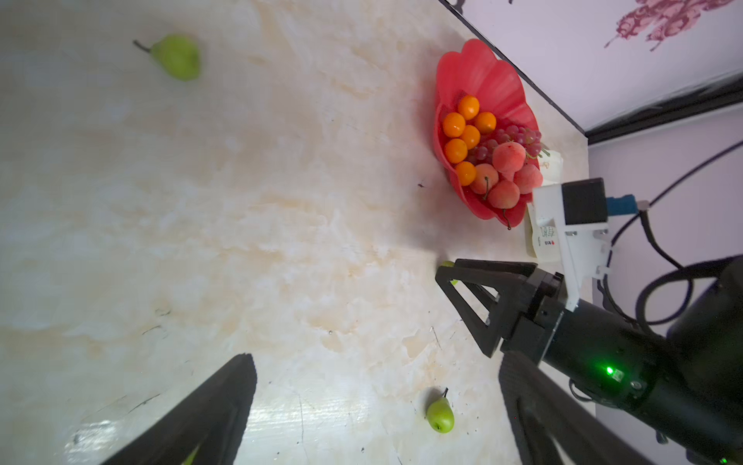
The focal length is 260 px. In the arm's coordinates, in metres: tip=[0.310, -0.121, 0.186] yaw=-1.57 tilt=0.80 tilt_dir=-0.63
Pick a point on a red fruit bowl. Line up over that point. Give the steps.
Red fruit bowl: at (470, 73)
Going straight down, the gripper lands at: (273, 307)
Gap right in the image: about 0.255 m
Gap up in the image: about 0.301 m
Image right, in the arm's axes = (cos(yaw), sin(yaw)) = (cos(-1.57), sin(-1.57)) = (0.001, -1.000)
Image up, in the arm's axes = (-sin(yaw), cos(yaw)) = (1.000, 0.001)
Move = gap right * image right + gap up * image up = 0.255 * (0.001, -1.000) + 0.301 * (1.000, 0.001) = (0.301, -0.255) m
Target = tip + move = (0.310, -0.121) + (0.301, -0.255) = (0.611, -0.376) m
Distance to move = sqrt(0.301^2 + (-0.255)^2) = 0.394 m
Lined up before moving (within 0.02 m)? 0.394 >= 0.02, so no
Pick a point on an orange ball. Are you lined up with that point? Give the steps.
Orange ball: at (465, 168)
Going straight down, the gripper lands at: (273, 307)
Gap right in the image: about 0.243 m
Gap up in the image: about 0.162 m
Image right, in the arm's axes = (cos(yaw), sin(yaw)) = (cos(-1.57), sin(-1.57)) = (0.001, -1.000)
Image up, in the arm's axes = (-sin(yaw), cos(yaw)) = (1.000, 0.001)
Move = gap right * image right + gap up * image up = 0.243 * (0.001, -1.000) + 0.162 * (1.000, 0.001) = (0.162, -0.243) m
Target = tip + move = (0.310, -0.121) + (0.162, -0.243) = (0.472, -0.364) m
Distance to move = sqrt(0.162^2 + (-0.243)^2) = 0.292 m
Lined up (within 0.02 m)? 0.292 >= 0.02, so no
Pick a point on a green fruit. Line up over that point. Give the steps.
Green fruit: at (439, 415)
Going straight down, the gripper lands at: (273, 307)
Gap right in the image: about 0.192 m
Gap up in the image: about -0.130 m
Image right, in the arm's axes = (cos(yaw), sin(yaw)) = (cos(-1.57), sin(-1.57)) = (0.001, -1.000)
Image up, in the arm's axes = (-sin(yaw), cos(yaw)) = (1.000, 0.001)
Move = gap right * image right + gap up * image up = 0.192 * (0.001, -1.000) + (-0.130) * (1.000, 0.001) = (-0.130, -0.192) m
Target = tip + move = (0.310, -0.121) + (-0.130, -0.192) = (0.180, -0.313) m
Distance to move = sqrt((-0.130)^2 + (-0.192)^2) = 0.232 m
Lined up before moving (within 0.02 m)? 0.232 >= 0.02, so no
